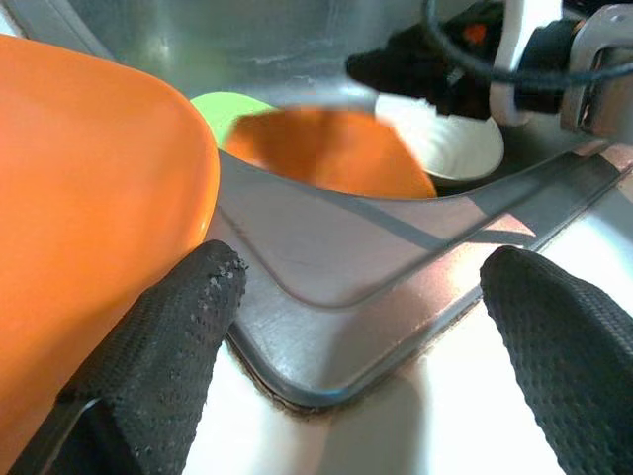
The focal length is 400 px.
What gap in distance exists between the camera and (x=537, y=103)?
0.632 ft

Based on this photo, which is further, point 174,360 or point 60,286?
point 60,286

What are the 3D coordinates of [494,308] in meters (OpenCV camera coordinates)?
(0.042, 0.016, 0.098)

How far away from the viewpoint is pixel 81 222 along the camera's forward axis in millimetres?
116

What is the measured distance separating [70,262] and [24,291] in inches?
0.49

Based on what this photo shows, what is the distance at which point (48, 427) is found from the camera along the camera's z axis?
2.08 inches

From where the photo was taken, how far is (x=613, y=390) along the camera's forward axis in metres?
0.06

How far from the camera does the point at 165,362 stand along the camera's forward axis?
0.211 ft

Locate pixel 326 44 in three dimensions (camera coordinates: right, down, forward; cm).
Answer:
(0.6, -25.1, 50.9)

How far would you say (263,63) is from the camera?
47.1 cm

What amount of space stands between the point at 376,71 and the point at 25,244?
0.20 m

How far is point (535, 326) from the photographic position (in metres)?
0.08

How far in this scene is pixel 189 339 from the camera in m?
0.07

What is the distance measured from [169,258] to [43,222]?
43 millimetres

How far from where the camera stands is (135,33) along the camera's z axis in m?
0.35

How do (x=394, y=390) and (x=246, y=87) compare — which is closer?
(x=394, y=390)

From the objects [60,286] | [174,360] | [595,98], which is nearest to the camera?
[174,360]

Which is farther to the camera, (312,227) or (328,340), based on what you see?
(312,227)

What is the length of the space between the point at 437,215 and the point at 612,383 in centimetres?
10.7

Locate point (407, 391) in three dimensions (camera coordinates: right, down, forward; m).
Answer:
(0.025, 0.043, 0.116)

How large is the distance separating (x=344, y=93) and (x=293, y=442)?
1.639 ft

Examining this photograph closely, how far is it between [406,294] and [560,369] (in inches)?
2.39

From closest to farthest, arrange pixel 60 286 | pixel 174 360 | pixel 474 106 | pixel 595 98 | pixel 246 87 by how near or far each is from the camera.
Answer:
pixel 174 360
pixel 60 286
pixel 595 98
pixel 474 106
pixel 246 87
